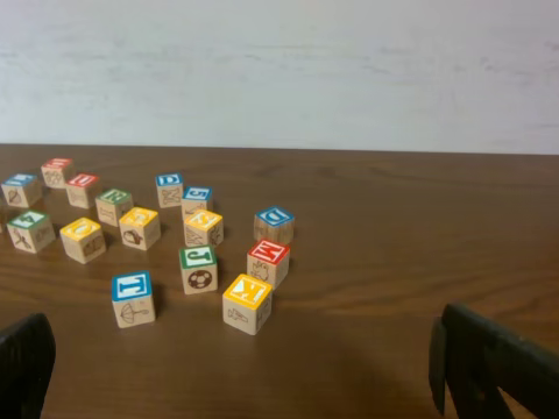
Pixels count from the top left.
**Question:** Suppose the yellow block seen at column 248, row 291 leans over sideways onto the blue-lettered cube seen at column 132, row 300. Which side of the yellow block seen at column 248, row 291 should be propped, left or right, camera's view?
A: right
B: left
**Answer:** B

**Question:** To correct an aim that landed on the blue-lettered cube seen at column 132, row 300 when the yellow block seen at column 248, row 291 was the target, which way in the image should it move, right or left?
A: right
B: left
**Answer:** A

